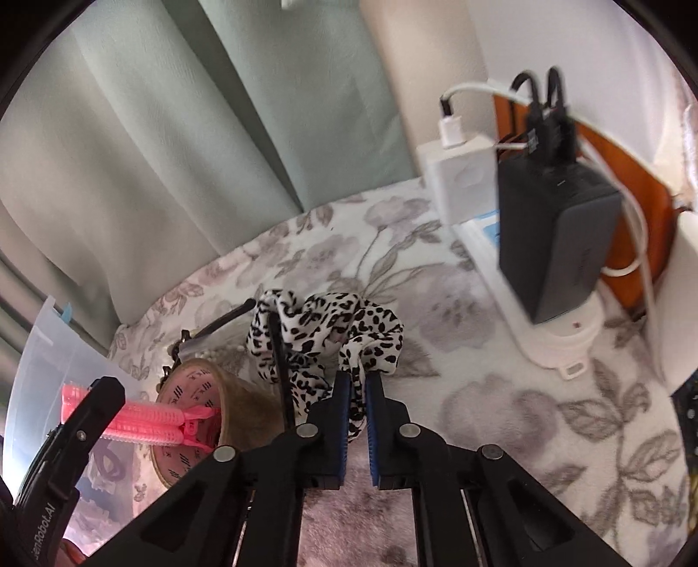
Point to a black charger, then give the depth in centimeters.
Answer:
(554, 244), 6.6 centimeters

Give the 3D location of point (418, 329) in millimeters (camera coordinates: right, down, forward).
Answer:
(39, 13, 159)

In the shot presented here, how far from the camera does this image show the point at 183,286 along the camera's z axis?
0.303 metres

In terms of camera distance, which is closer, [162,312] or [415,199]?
[415,199]

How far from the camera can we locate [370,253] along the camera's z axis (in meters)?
0.213

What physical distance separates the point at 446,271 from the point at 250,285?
18.5 centimetres

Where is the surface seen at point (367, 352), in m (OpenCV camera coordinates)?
(0.007, 0.023, 0.132)

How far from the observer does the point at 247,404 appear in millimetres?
127

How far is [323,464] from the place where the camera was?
0.069m

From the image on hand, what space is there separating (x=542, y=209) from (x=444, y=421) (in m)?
0.106

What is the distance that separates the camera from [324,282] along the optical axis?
0.698 ft

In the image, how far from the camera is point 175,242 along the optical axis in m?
0.260

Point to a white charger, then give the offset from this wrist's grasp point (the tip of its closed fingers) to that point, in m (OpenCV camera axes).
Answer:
(463, 175), offset (0.062, -0.112, 0.002)

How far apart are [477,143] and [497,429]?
15.5 centimetres

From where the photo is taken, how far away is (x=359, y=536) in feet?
0.324

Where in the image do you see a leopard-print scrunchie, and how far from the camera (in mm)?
(332,327), 138 mm

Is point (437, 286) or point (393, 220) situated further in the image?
point (393, 220)

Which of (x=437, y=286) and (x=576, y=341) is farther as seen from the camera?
(x=437, y=286)

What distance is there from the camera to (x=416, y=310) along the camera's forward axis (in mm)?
167

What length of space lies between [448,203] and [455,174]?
0.064 ft

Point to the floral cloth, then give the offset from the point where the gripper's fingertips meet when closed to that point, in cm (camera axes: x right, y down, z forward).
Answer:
(502,401), offset (7.4, 1.1, -1.5)
